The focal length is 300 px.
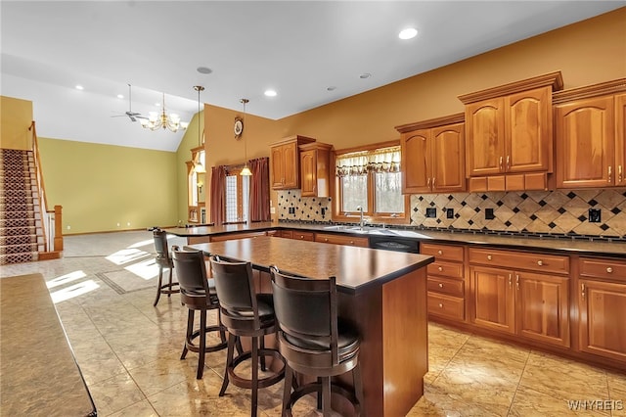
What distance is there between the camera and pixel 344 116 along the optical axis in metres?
5.08

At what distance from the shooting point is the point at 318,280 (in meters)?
1.41

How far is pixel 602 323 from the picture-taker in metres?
2.37

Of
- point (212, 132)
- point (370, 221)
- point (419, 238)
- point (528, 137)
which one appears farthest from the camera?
point (212, 132)

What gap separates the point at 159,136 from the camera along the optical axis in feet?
40.8

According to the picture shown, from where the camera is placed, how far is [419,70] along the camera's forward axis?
400 cm

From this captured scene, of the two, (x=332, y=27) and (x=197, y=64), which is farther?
(x=197, y=64)

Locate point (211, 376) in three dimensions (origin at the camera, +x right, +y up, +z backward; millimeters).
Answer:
(-801, -1327, -2367)

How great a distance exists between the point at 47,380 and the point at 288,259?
5.36 ft

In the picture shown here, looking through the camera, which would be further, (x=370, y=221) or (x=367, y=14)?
(x=370, y=221)

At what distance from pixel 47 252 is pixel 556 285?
933 cm

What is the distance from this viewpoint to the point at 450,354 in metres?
2.68

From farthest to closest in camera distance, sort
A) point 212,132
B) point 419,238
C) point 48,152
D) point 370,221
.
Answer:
point 48,152
point 212,132
point 370,221
point 419,238

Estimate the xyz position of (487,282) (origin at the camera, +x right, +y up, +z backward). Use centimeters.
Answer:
(170, -72, -291)

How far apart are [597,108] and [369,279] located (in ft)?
8.79

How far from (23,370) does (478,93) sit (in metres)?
3.74

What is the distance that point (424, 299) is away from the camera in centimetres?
215

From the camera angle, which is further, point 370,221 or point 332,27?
point 370,221

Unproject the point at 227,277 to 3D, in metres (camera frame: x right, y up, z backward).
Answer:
(-0.52, -0.42, -1.81)

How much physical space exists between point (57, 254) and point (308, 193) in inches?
247

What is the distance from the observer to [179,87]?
4312mm

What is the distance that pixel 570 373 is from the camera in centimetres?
237

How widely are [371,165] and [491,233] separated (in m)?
1.96
